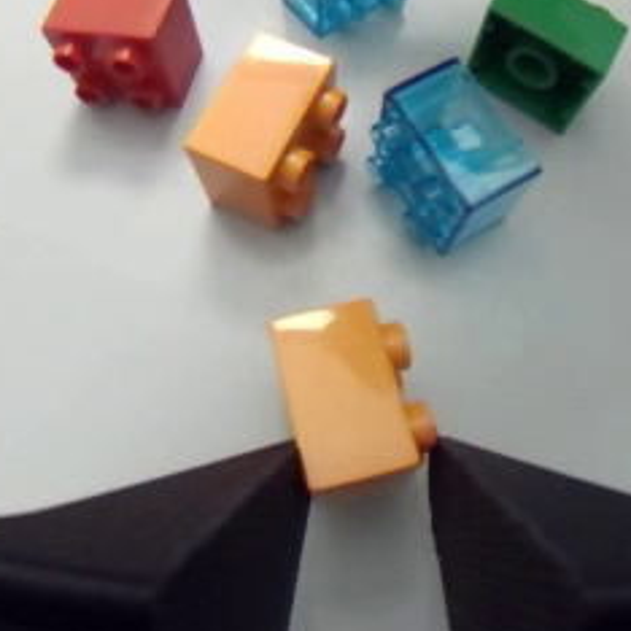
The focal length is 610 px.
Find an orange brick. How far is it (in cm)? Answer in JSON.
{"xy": [346, 397], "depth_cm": 9.8}
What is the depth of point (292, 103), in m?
0.118
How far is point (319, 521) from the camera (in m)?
0.129
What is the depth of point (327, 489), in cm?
9.4
